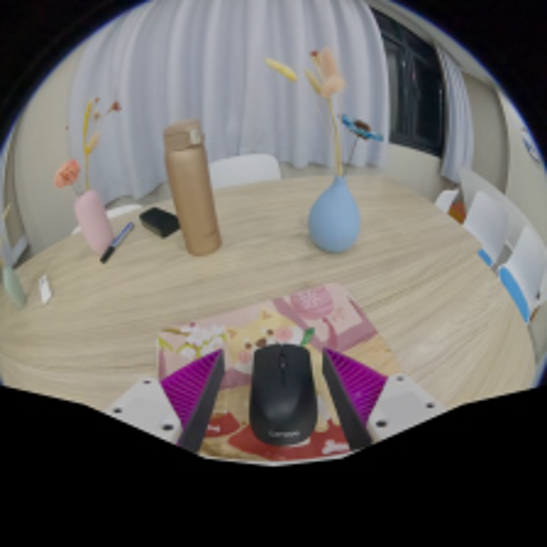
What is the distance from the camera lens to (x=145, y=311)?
0.851 feet

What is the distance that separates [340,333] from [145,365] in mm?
235

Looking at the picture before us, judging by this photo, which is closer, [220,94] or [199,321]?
[199,321]

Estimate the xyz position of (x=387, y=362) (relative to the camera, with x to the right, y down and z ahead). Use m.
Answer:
(0.128, 0.102, 0.202)

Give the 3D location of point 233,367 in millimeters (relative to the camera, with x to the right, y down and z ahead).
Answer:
(-42, 98, 204)

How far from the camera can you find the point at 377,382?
98 mm

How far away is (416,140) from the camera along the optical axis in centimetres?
116.7

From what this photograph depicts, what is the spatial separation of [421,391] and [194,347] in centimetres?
22.1

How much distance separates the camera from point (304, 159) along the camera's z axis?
2.986 feet

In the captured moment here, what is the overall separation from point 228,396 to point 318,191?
0.543 m

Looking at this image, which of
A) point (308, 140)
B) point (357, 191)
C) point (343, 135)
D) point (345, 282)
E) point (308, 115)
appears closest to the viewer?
point (345, 282)

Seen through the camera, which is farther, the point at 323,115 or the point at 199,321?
the point at 323,115

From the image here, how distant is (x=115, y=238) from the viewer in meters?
0.377

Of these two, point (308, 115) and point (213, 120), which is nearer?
point (213, 120)

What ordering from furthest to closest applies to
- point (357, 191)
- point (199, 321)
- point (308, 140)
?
point (308, 140) → point (357, 191) → point (199, 321)

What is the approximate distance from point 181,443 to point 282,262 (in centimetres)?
29.5

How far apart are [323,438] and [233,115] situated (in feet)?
3.513

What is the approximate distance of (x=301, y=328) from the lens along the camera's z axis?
0.241 m

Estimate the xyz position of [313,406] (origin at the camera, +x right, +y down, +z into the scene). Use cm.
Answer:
(3.3, 11.2, 15.1)

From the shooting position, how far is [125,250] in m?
0.370

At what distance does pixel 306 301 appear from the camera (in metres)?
0.270

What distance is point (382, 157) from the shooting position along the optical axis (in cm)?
103.0

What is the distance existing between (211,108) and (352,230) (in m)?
0.788
